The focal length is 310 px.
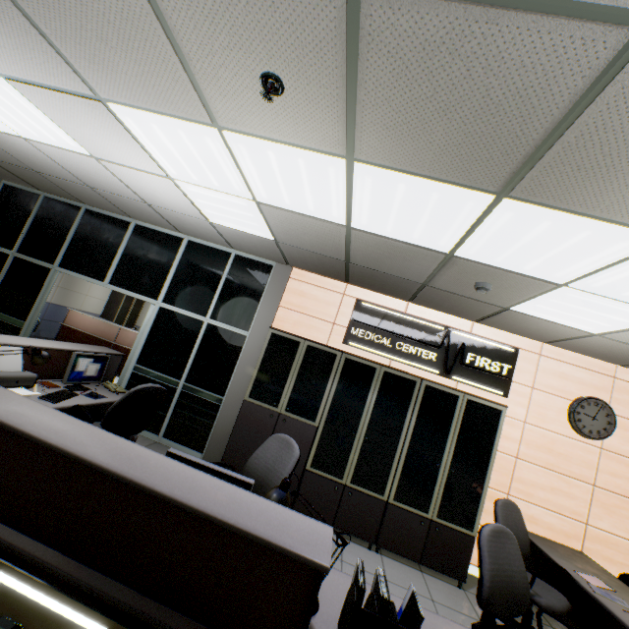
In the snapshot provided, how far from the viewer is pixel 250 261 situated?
17.5ft

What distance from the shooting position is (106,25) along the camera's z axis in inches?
68.2

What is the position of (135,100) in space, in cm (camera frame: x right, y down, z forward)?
(-131, -156, 230)

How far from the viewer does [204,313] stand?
17.2ft

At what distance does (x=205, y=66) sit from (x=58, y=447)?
2.10 m

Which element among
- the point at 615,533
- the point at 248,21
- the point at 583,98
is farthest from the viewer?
the point at 615,533

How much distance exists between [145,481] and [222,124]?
7.35ft

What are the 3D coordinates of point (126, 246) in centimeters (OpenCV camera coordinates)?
(-335, -122, 561)

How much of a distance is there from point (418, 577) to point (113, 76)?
5520mm

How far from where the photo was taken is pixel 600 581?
325cm

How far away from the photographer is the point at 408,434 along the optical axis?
13.3ft

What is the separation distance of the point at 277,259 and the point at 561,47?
4.19 m

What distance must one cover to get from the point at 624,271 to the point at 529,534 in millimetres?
3590

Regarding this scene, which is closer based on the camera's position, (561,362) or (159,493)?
(159,493)

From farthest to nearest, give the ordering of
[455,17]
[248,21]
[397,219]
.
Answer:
1. [397,219]
2. [248,21]
3. [455,17]

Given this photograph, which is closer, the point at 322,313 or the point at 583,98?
the point at 583,98

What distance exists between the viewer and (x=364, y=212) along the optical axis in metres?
2.74

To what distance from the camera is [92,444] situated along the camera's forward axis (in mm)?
1526

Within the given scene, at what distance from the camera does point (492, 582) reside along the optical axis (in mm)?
2209

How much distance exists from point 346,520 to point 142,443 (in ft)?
10.1

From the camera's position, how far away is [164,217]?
4.90m

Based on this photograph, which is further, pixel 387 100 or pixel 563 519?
pixel 563 519

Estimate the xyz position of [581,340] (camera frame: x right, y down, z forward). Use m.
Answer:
(3.37, 0.33, 3.97)
